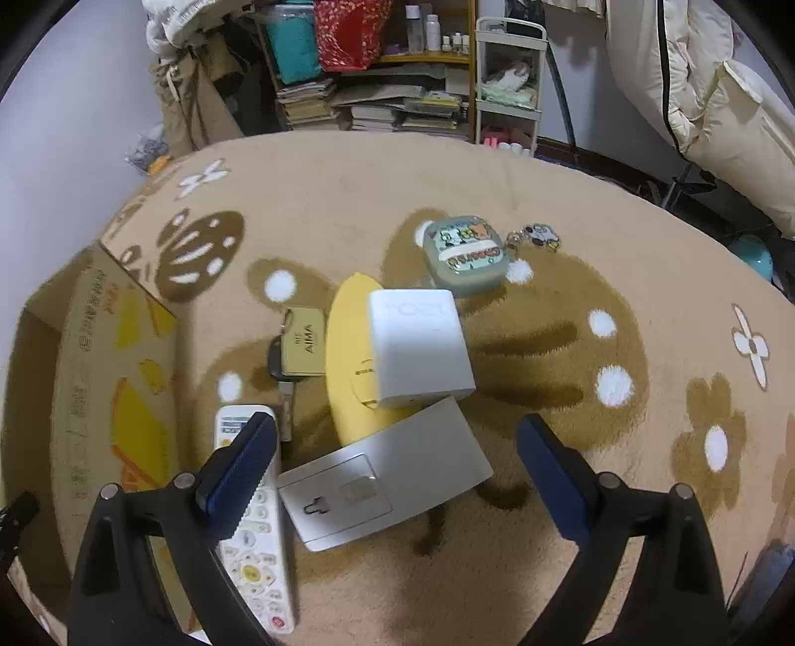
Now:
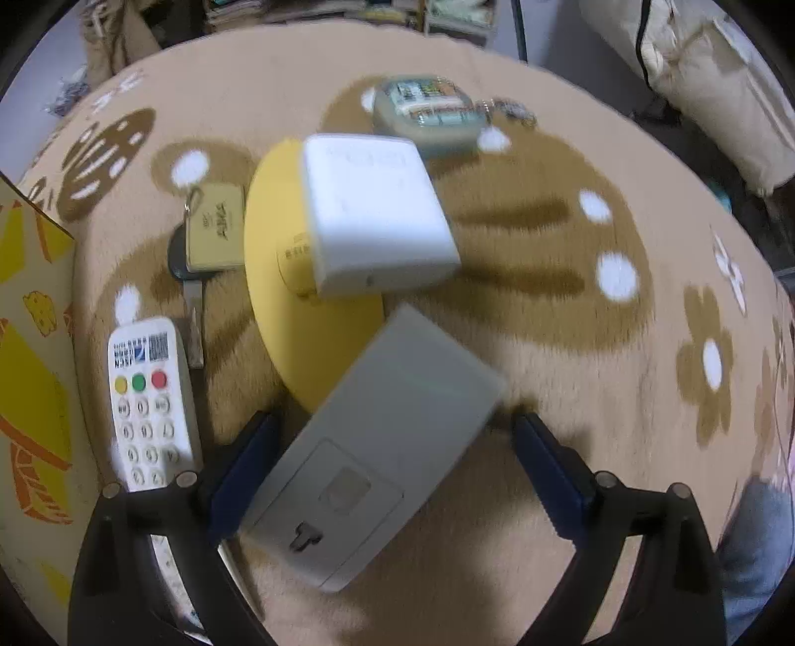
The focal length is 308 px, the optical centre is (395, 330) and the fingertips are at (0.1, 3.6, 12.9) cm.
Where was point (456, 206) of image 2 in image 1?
[482, 337]
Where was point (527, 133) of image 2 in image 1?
[549, 259]
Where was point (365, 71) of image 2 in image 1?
[419, 204]
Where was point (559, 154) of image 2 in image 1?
[575, 278]
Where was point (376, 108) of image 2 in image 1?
[424, 248]
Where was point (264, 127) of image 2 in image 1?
[339, 259]
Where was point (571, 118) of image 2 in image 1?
[595, 229]
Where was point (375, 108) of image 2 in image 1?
[424, 248]
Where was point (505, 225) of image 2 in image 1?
[520, 351]
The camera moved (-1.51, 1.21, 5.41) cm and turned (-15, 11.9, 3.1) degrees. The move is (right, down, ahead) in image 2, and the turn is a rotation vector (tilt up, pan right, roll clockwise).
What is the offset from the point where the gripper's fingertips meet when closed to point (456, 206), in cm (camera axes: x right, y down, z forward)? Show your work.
In image 1: (482, 337)
Lens distortion: too large to triangulate
Estimated depth ≈ 13.5 cm
Right of the camera ≈ 2.9 cm
Down from the camera ≈ -5.9 cm
Offset = (right, down, depth) − fingertips = (2.9, -5.9, 13.5) − (0.1, 3.6, 12.9) = (2.8, -9.5, 0.6) cm
Between the fingers? no
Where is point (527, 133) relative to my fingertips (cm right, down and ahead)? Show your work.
In image 1: (549, 259)
Lens distortion: too large to triangulate
Estimated depth ≈ 15.4 cm
Right of the camera ≈ 8.5 cm
Down from the camera ≈ -12.7 cm
Offset = (right, down, depth) − fingertips = (8.5, -12.7, 15.4) − (0.1, 3.6, 12.9) = (8.4, -16.3, 2.5) cm
Between the fingers? no
